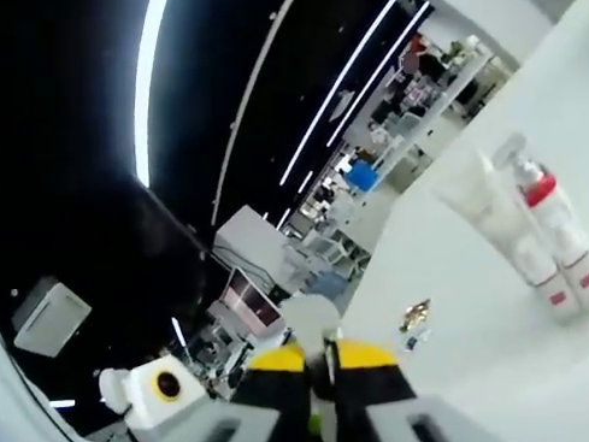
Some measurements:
- the white tube at (490, 216) distance from viewpoint (m): 0.17
- distance the white tube at (490, 216) to the spot at pixel (523, 345) (m): 0.15
- depth gap the spot at pixel (400, 43) vs the spot at pixel (399, 323) (m): 3.66
